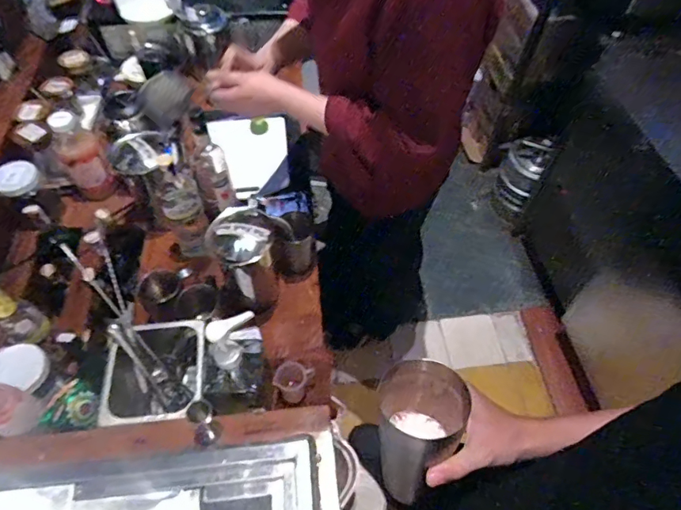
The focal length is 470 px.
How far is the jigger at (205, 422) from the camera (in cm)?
68.0
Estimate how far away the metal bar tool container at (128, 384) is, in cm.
81.3
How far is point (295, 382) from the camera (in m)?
0.828
